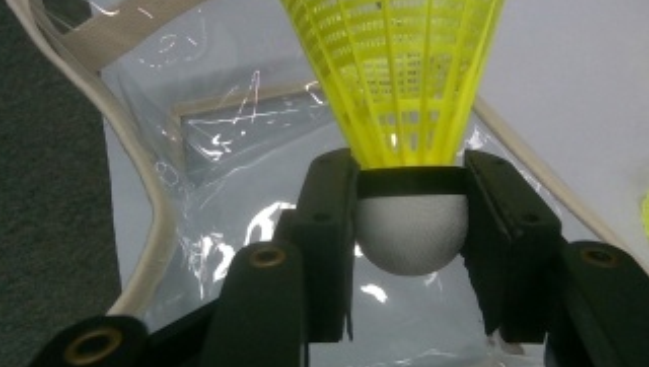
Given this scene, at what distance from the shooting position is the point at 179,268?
0.326 m

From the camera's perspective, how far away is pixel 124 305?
124mm

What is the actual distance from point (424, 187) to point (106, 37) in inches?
8.83

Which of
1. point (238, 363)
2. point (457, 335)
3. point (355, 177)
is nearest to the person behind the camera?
point (238, 363)

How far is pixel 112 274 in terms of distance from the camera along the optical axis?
3.262ft

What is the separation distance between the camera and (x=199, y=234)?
33.2 cm

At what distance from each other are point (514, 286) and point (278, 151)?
0.282 meters

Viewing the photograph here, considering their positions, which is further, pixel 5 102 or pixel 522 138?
pixel 5 102

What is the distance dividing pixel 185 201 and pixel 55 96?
37.36 inches

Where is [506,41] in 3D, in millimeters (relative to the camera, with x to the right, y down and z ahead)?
(171, -134, 393)

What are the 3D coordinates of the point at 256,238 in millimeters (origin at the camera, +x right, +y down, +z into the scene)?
(-49, 40, 330)

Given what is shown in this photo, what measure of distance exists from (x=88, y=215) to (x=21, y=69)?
407 mm

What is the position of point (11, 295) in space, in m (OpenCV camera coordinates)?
(-0.642, 0.228, 0.979)

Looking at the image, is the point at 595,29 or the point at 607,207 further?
the point at 595,29

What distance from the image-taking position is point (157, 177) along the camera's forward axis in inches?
5.86

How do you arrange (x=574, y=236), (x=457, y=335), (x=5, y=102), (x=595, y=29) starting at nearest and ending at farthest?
(x=457, y=335) → (x=574, y=236) → (x=595, y=29) → (x=5, y=102)

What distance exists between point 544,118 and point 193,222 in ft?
1.005

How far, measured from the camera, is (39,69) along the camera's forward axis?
1.104 meters

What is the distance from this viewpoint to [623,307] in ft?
0.186

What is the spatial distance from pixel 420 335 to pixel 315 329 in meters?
0.257

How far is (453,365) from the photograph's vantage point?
304 mm

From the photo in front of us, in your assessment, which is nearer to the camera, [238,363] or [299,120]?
[238,363]

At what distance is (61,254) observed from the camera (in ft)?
3.284
